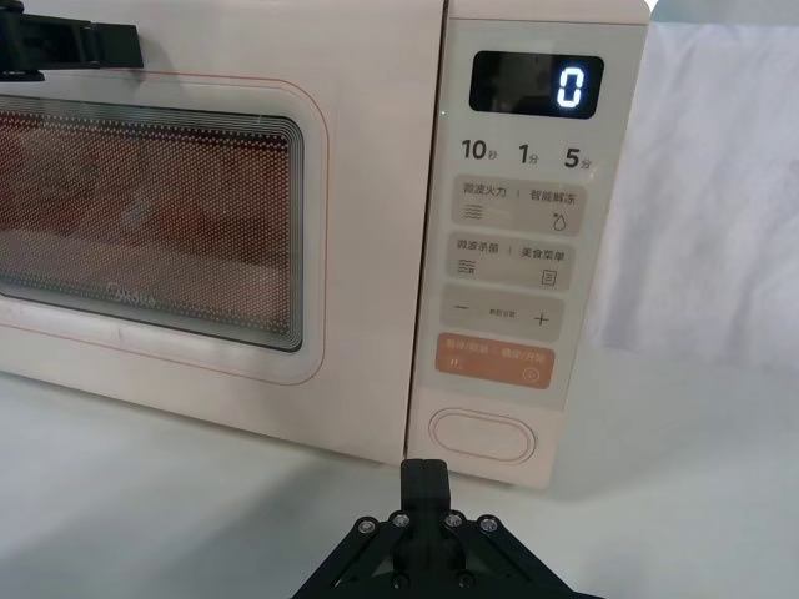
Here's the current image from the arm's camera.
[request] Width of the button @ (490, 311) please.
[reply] about 0.021 m
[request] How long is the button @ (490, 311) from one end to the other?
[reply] about 0.057 m
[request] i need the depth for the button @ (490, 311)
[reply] about 0.239 m
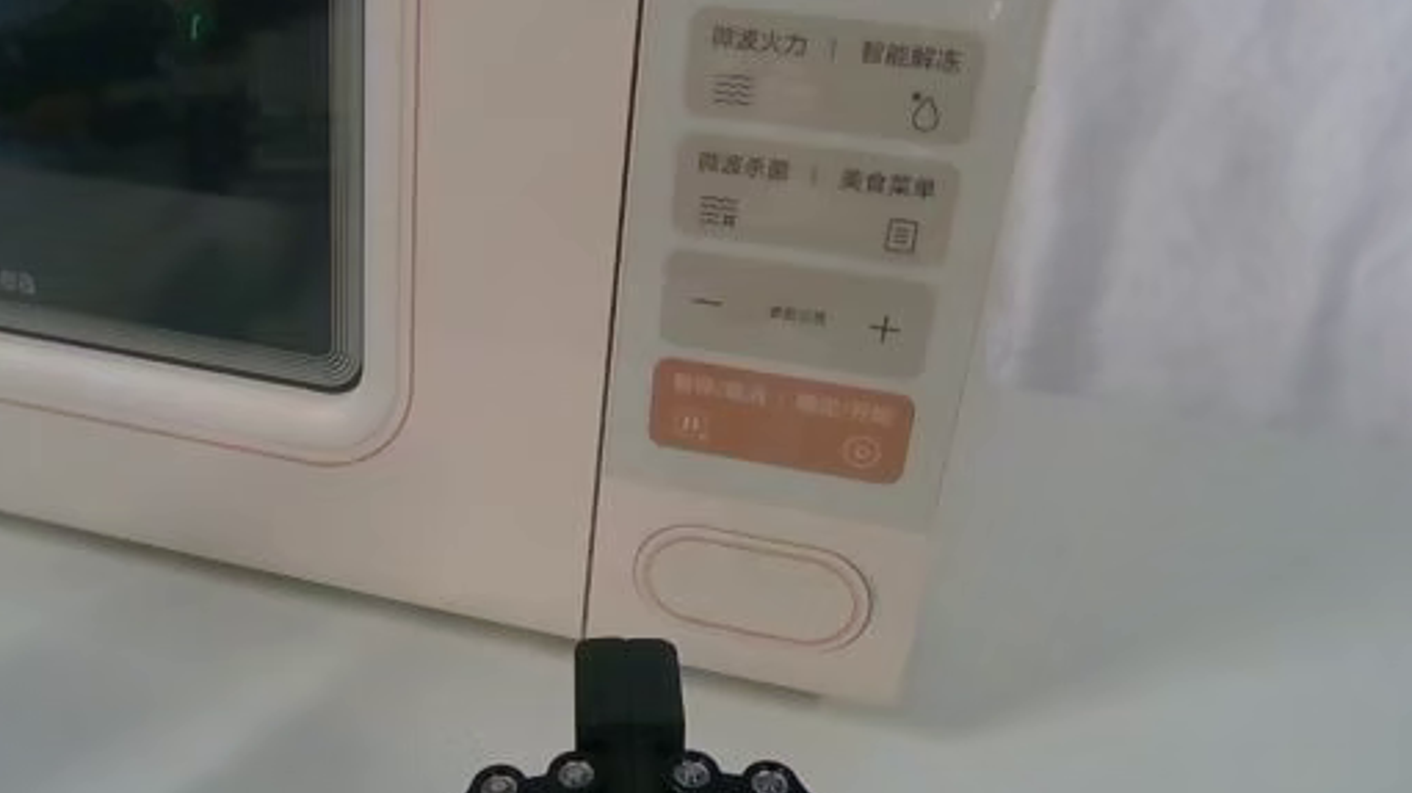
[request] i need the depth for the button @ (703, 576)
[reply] about 0.266 m
